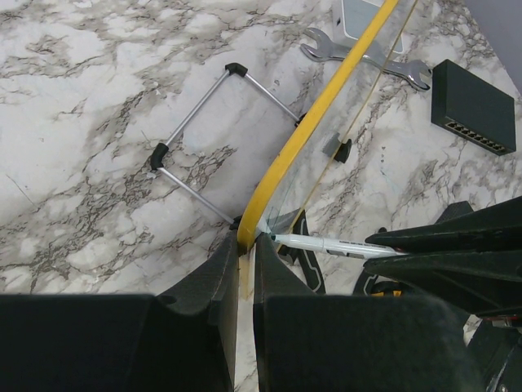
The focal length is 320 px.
**Check whether the camera can see a wrench.**
yep

